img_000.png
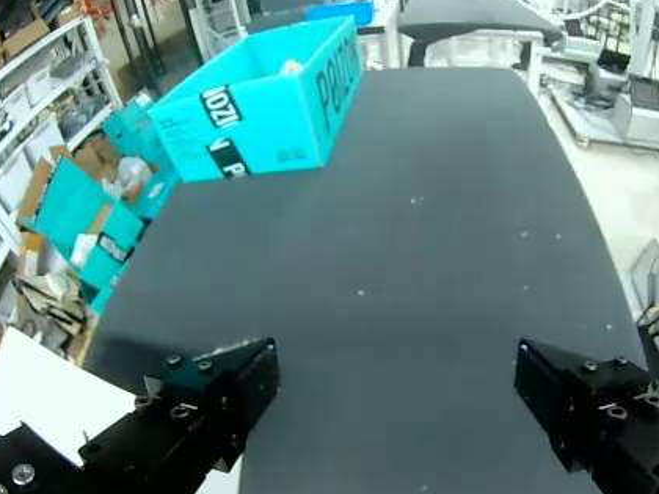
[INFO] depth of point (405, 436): 0.237 metres
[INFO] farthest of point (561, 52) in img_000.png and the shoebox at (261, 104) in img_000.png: point (561, 52) in img_000.png
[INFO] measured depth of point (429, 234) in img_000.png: 0.367 metres
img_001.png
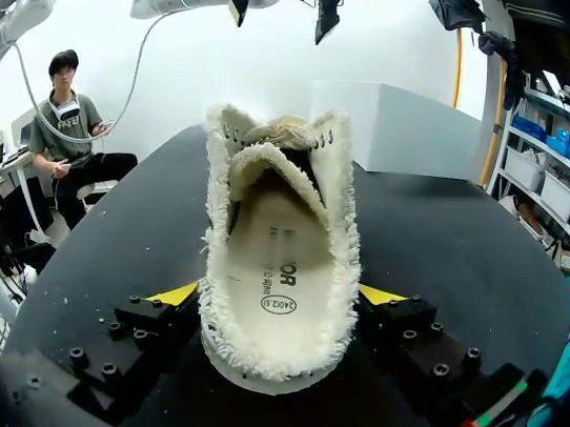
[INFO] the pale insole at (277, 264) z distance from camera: 0.126 metres
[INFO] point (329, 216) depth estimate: 0.110 metres
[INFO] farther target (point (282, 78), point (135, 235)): point (282, 78)
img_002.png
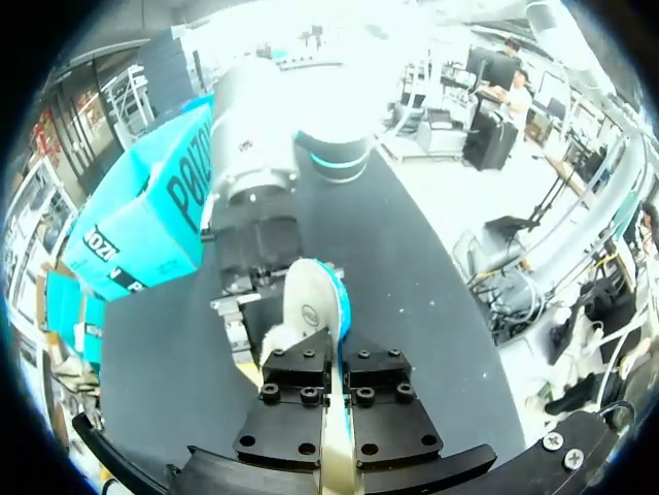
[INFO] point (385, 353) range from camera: 0.086 metres
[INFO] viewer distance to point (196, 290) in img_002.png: 0.276 metres
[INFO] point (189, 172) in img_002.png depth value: 0.302 metres
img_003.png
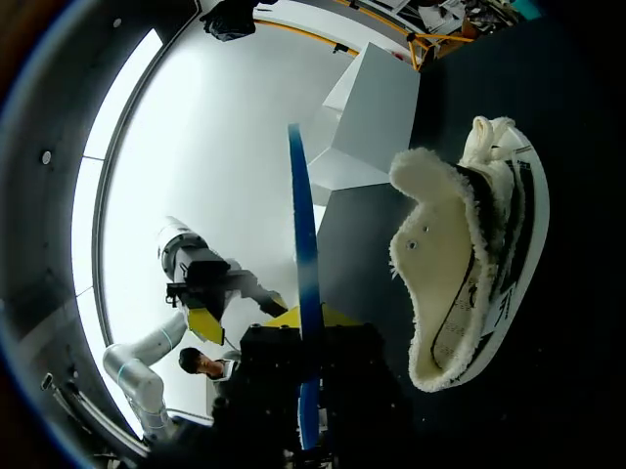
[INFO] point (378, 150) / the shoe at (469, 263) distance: 0.240 metres
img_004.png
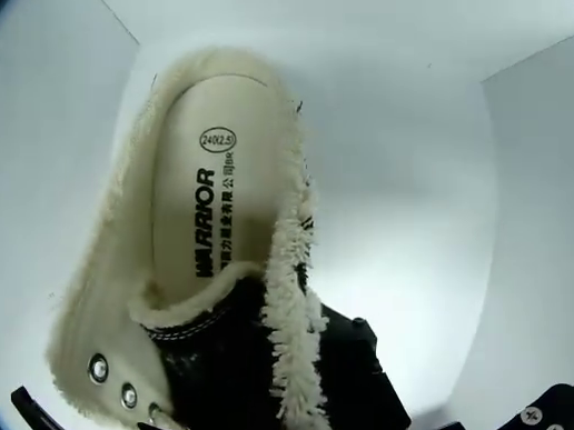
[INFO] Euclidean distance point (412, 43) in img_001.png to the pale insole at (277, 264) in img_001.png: 1.827 metres
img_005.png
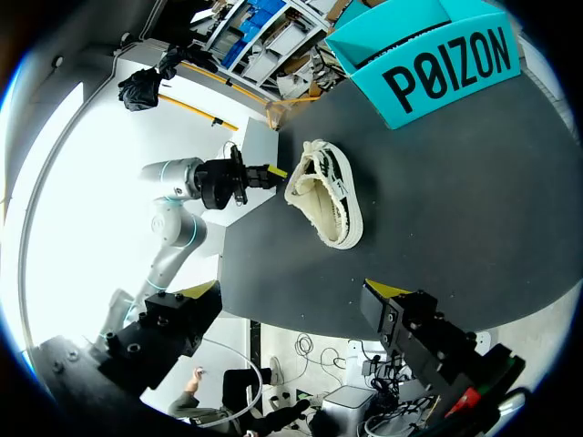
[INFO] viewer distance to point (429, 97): 0.226 metres
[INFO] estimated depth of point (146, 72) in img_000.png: 2.503 metres
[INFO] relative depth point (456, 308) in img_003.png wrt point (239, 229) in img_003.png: -1.335 metres
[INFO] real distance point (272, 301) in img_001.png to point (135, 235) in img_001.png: 0.145 metres
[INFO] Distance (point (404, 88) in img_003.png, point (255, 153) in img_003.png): 1.300 metres
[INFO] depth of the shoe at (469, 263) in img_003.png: 0.155 metres
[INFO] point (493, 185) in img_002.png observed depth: 1.605 metres
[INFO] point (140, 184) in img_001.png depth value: 0.254 metres
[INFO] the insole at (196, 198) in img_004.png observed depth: 0.117 metres
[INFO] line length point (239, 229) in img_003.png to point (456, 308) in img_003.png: 1.514 metres
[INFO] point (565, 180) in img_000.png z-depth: 0.367 metres
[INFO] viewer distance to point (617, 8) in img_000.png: 1.567 metres
